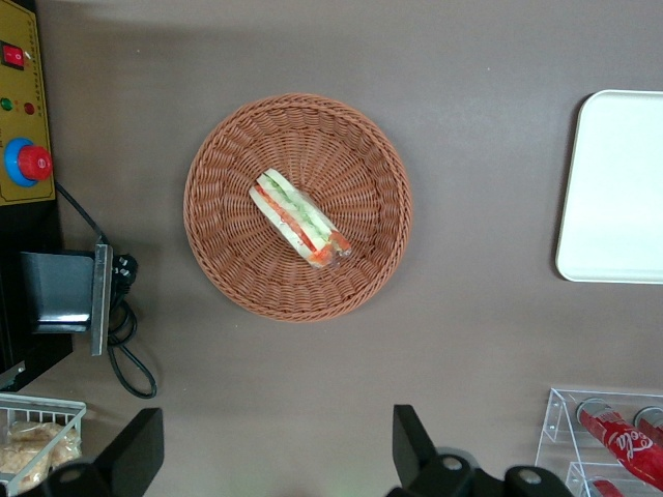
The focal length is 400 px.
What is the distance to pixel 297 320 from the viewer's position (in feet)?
1.781

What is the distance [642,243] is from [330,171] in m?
0.470

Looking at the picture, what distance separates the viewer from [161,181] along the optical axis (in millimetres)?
557

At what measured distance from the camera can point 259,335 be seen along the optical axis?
60.6 cm

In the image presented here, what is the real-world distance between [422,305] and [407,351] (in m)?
0.076

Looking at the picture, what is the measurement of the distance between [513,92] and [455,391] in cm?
44.8

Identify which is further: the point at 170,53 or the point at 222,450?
the point at 222,450

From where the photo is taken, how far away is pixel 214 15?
516 mm

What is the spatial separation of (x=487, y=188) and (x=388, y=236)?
0.162 meters

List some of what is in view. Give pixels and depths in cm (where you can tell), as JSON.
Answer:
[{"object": "basket", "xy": [237, 259], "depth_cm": 56.2}, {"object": "cable", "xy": [124, 267]}, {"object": "sandwich", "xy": [299, 218], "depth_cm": 46.9}]

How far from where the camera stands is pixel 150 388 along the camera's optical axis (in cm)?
62.4

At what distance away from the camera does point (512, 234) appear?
0.581 m

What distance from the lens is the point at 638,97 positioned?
545mm

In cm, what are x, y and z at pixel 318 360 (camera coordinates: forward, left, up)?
(61.6, 2.4, -16.5)

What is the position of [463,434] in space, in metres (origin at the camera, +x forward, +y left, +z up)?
(0.647, -0.209, -0.293)

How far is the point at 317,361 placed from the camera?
61.7 cm

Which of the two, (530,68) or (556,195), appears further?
(556,195)

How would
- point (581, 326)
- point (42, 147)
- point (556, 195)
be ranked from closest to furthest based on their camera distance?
1. point (42, 147)
2. point (556, 195)
3. point (581, 326)
